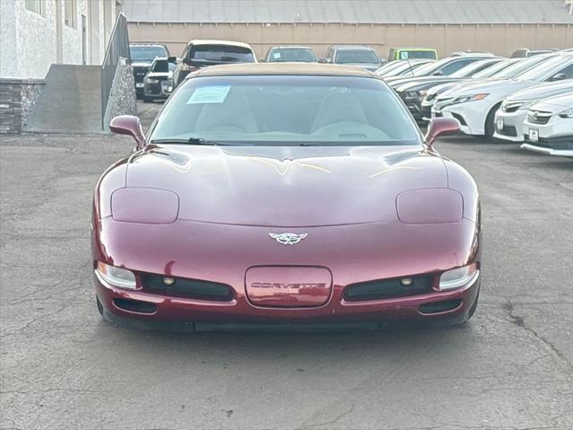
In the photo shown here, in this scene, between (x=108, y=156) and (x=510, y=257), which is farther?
(x=108, y=156)

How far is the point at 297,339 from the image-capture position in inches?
169

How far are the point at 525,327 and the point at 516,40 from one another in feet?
148

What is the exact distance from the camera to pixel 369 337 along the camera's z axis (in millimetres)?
4340

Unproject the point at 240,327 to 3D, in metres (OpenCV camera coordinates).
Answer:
(-0.21, 0.51, 3.82)

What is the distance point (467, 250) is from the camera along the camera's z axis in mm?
3935

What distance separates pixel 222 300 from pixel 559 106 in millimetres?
8231

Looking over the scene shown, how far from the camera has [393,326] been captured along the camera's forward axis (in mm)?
3890

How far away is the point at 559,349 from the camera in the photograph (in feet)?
13.9

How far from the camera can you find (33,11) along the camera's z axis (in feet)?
51.8

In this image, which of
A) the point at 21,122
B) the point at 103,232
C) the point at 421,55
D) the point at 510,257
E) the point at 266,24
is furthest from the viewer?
the point at 266,24

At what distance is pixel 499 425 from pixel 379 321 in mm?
721

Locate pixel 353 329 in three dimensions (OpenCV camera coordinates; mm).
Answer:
(309, 524, 3855)

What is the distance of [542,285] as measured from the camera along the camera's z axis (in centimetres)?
540

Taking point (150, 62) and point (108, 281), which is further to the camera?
point (150, 62)

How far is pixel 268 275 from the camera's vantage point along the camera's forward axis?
147 inches

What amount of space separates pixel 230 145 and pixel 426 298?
168 centimetres

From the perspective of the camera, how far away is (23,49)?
14.7 m

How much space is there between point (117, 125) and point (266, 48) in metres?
41.3

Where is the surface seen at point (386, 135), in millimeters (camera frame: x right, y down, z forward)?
(624, -496, 5211)

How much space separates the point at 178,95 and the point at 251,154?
114 cm

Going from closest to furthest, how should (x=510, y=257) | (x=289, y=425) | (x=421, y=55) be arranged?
(x=289, y=425), (x=510, y=257), (x=421, y=55)

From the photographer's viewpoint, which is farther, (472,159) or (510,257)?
(472,159)
